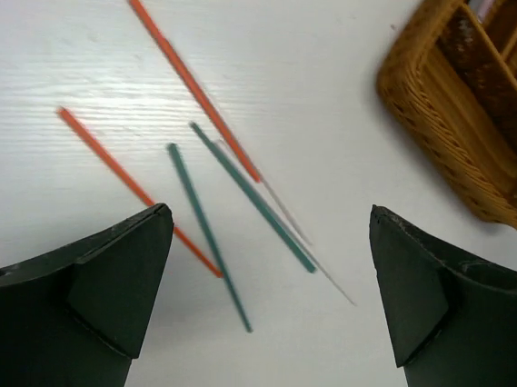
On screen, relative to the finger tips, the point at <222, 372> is lower.
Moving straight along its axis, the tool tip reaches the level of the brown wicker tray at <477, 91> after 285 mm.
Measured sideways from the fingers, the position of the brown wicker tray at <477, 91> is 251 mm right.
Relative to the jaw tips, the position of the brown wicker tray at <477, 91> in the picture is higher.
